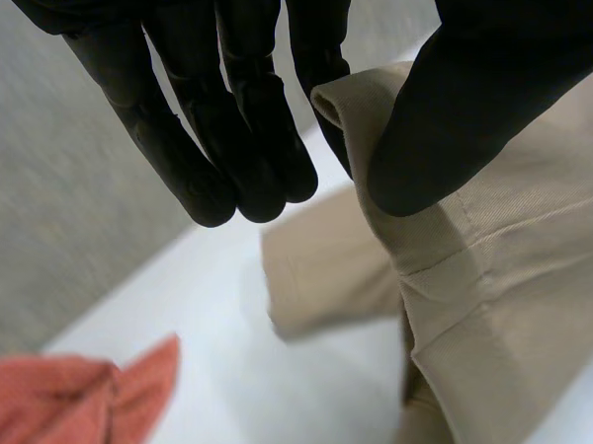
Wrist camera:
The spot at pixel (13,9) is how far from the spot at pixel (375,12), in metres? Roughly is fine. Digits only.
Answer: 0.66
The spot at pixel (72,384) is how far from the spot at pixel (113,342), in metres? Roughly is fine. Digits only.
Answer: 0.12
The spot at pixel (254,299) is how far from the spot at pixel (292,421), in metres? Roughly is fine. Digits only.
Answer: 0.17
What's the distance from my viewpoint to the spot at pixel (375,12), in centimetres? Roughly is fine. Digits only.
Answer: 85
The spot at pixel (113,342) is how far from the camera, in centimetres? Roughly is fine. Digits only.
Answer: 55
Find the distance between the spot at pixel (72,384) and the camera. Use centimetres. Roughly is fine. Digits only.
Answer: 43
